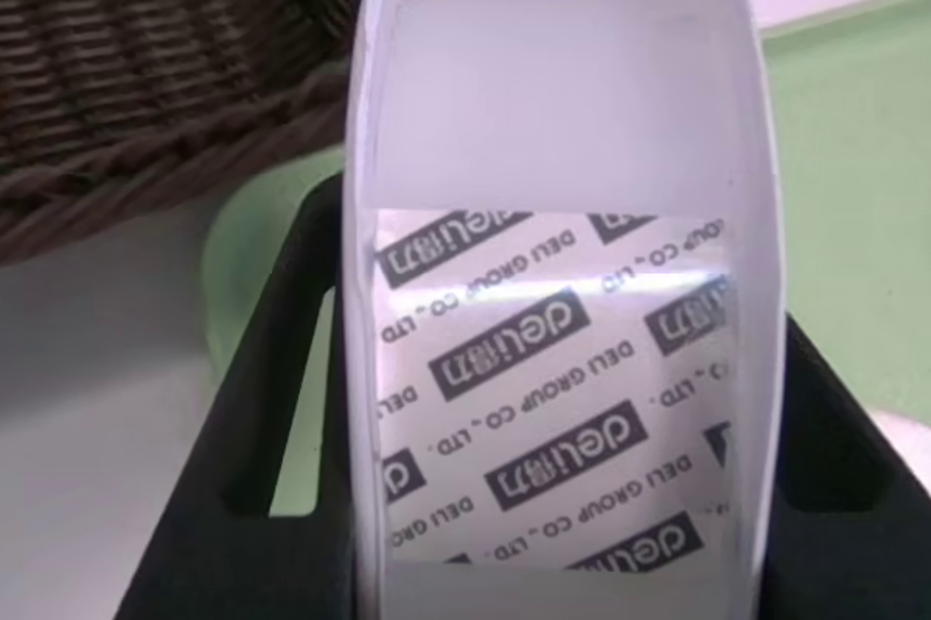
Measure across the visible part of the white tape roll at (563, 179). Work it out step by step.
Real size ≈ 5.2 cm
Edges: (347, 346), (782, 343)
Apparent size = √((782 - 347)² + (346 - 343)²) = 435 px
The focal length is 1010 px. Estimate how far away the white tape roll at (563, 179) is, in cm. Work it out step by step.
Distance = focal length × real size / apparent size = 1010 × 5.2 / 435 = 12.1 cm
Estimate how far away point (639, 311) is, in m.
0.120
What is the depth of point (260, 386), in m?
0.135
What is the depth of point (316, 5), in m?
0.306
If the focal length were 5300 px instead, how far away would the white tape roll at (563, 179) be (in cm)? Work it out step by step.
Distance = focal length × real size / apparent size = 5300 × 5.2 / 435 = 63.4 cm
